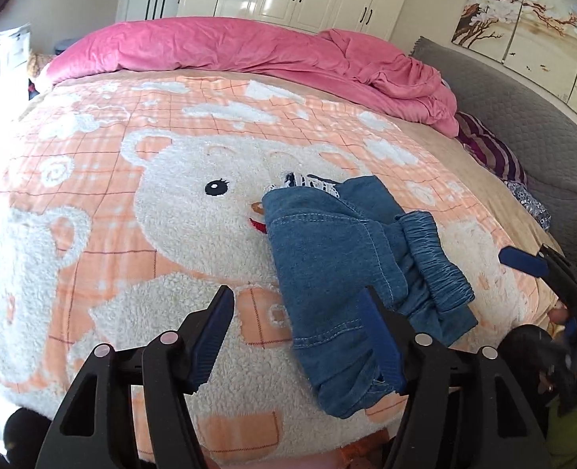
line length the peach bear blanket located at column 156, row 223 to the spot at pixel column 406, row 258: 220 millimeters
the blue denim pants located at column 334, row 248 camera depth: 175 millimeters
estimated depth of the crumpled pink duvet located at column 255, row 53: 635 millimeters
distance from camera to the peach bear blanket located at column 156, row 223: 201 millimeters
camera depth of the spot at pixel column 111, row 244: 171 millimeters
farther target (the spot at pixel column 106, row 150, the spot at pixel column 87, row 259): the spot at pixel column 106, row 150
